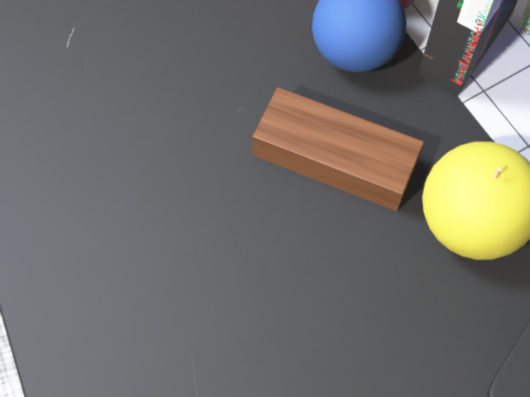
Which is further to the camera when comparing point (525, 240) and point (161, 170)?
point (161, 170)

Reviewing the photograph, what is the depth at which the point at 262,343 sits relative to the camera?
57.5cm

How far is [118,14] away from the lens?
681mm

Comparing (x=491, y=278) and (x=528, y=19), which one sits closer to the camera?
(x=491, y=278)

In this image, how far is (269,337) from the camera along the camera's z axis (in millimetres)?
576

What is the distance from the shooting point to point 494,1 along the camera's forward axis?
21.73 inches

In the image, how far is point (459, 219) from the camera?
0.548 meters

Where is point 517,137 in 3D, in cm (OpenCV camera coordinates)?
(17.9, -4.3, 63.5)

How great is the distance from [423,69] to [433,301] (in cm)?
17.1

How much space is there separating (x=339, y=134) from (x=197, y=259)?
128 millimetres

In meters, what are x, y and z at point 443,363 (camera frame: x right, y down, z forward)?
(0.114, 0.105, 0.569)

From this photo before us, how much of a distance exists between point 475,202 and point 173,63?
252 mm

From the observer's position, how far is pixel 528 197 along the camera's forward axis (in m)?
0.546

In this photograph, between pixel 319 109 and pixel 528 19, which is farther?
pixel 528 19

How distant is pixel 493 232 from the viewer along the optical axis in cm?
54.5

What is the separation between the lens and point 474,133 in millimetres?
638

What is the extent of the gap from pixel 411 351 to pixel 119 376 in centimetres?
18.7

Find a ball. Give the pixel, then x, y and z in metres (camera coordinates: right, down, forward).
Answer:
(358, 32), at (0.064, -0.112, 0.605)
